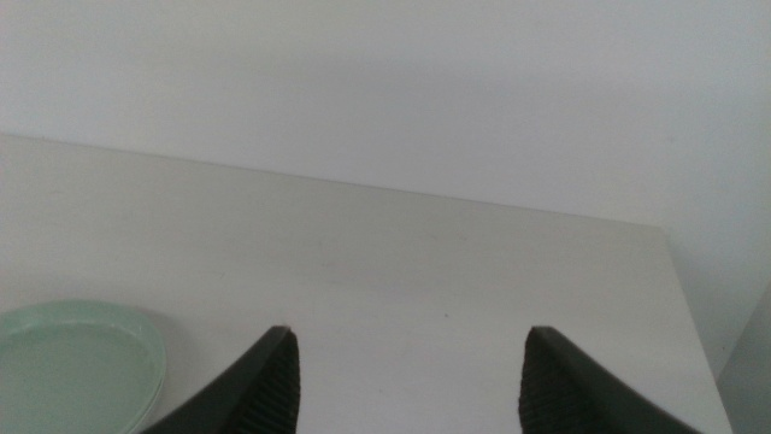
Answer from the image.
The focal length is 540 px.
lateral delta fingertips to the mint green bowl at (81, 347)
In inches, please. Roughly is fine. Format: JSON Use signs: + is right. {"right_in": -10}
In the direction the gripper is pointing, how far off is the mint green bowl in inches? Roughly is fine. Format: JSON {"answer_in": 11}
